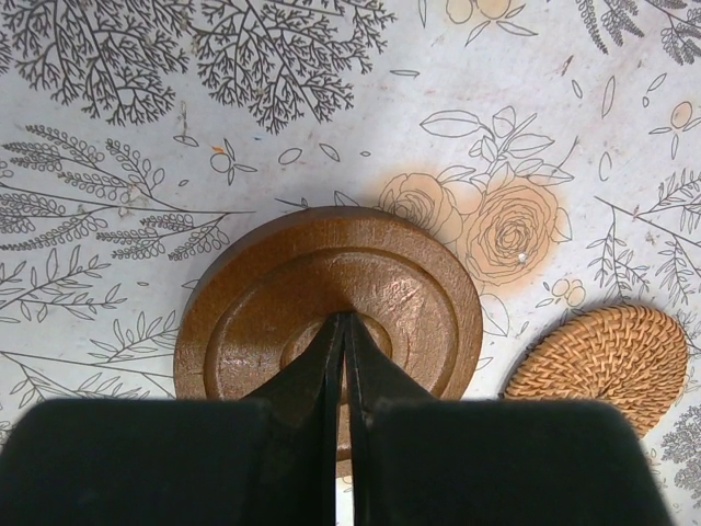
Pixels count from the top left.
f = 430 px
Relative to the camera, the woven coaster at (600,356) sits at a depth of 18.8 centimetres.
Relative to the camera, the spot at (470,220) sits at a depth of 15.0 centimetres.
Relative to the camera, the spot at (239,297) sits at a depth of 12.6 centimetres.
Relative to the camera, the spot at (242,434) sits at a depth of 3.4 centimetres.
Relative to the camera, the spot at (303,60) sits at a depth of 11.7 centimetres.
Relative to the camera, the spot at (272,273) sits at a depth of 12.6 centimetres.
